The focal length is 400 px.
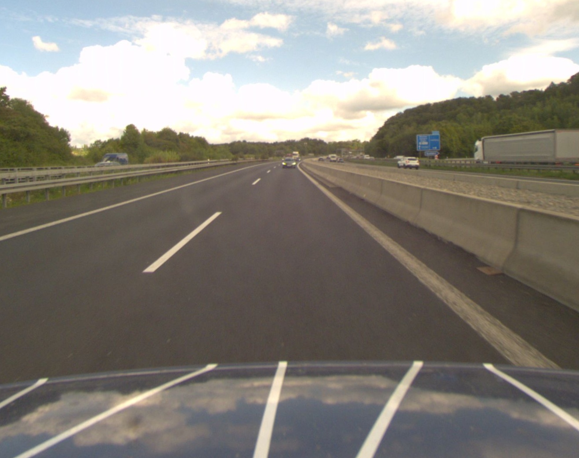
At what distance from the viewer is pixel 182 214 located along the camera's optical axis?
471 inches

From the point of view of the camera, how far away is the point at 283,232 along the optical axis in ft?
29.2

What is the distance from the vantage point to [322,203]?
14.1 m

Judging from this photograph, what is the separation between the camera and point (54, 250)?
7.74 meters

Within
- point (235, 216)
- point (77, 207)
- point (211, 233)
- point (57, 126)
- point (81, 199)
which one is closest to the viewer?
point (211, 233)

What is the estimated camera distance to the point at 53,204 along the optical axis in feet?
49.2

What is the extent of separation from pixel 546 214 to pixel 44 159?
56968mm

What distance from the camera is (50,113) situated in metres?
57.9

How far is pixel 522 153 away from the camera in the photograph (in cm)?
4332

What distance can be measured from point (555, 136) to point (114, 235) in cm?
4223

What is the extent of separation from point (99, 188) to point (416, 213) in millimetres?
18198

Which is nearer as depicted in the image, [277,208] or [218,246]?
[218,246]

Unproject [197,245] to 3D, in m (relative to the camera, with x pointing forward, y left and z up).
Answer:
(7.94, 1.81, -0.28)

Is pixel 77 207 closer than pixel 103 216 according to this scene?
No

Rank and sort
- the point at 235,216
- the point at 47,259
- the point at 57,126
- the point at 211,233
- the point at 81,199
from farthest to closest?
the point at 57,126 → the point at 81,199 → the point at 235,216 → the point at 211,233 → the point at 47,259

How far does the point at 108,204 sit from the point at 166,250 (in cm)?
865

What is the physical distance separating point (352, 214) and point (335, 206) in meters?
1.96

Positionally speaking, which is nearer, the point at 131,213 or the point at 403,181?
the point at 131,213

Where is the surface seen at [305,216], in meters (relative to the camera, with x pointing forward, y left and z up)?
(11.31, -0.44, 0.39)

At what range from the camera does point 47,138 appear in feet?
176

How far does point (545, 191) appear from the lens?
8361 millimetres

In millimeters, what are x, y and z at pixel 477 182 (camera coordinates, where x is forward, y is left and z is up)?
(11204, -5237, 1329)

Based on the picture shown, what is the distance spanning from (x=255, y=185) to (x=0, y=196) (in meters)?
12.4
